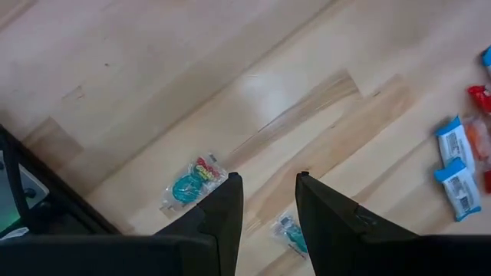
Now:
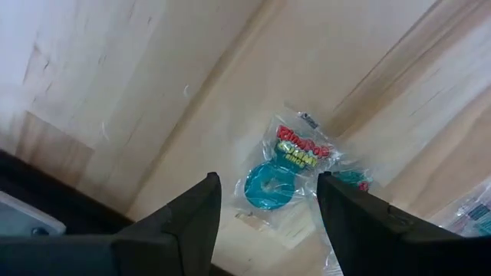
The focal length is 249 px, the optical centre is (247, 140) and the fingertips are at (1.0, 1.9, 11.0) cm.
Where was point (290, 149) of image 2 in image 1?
[201, 169]
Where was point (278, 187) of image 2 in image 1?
[191, 189]
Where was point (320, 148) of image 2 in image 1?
[215, 172]
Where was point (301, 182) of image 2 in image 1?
[203, 187]
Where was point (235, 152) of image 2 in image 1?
[173, 167]
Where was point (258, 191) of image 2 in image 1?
[180, 190]
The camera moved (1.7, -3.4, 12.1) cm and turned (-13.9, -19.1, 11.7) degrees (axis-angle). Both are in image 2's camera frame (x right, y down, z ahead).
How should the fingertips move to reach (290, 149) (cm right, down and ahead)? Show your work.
In image 1: (201, 169)
Lens distortion: small
Corrected for the turn = (201, 169) rotated by (13.9, 19.1, -11.7) degrees = (285, 108)
Parallax in y = 108 - 149 = -41 px
Pixels from centre = 108 - 140 = -32 px
Depth = (focal length · move down - pixels from centre · move ahead) / parallax = (249 · (-3.4) - (-32) · 12.1) / (-41) = (-846.6 - (-387.2)) / (-41) = -459.4 / (-41) = 11.2 cm
Right of the camera = (x - centre x) · depth / focal length = (290 - 247) · 11.2 / 249 = 1.9 cm
Down from the camera = (y - centre y) · depth / focal length = (149 - 140) · 11.2 / 249 = 0.4 cm
Offset = (right, down, depth) - fingertips = (1.9, 0.4, 11.2) - (1.0, 1.9, 11.0) = (0.9, -1.5, 0.2) cm
Would closing now pinch that exact spot? maybe
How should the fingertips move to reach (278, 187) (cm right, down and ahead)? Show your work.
In image 1: (191, 189)
Lens distortion: small
Corrected for the turn = (191, 189) rotated by (13.9, 19.1, -11.7) degrees = (280, 129)
Parallax in y = 129 - 187 = -58 px
Pixels from centre = 129 - 140 = -11 px
Depth = (focal length · move down - pixels from centre · move ahead) / parallax = (249 · (-3.4) - (-11) · 12.1) / (-58) = (-846.6 - (-133.1)) / (-58) = -713.5 / (-58) = 12.3 cm
Right of the camera = (x - centre x) · depth / focal length = (278 - 247) · 12.3 / 249 = 1.5 cm
Down from the camera = (y - centre y) · depth / focal length = (187 - 140) · 12.3 / 249 = 2.3 cm
Offset = (right, down, depth) - fingertips = (1.5, 2.3, 12.3) - (1.0, 1.9, 11.0) = (0.5, 0.4, 1.3) cm
Would closing now pinch that exact spot? maybe
